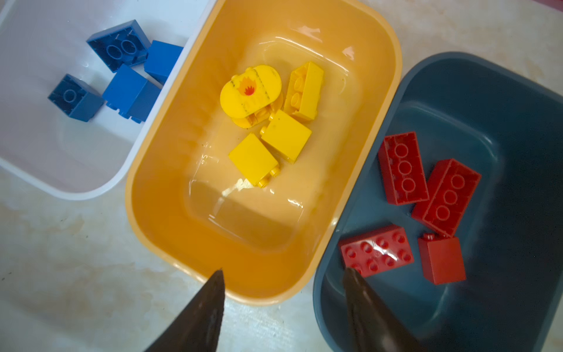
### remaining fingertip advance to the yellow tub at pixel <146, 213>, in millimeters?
Approx. 70 millimeters.

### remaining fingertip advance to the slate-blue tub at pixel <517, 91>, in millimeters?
Approx. 107 millimeters.

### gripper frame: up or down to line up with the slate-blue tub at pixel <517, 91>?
Go up.

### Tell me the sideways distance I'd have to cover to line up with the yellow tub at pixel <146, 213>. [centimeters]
I'd say 11.4 centimeters left.

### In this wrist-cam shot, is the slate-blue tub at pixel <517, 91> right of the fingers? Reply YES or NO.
YES.

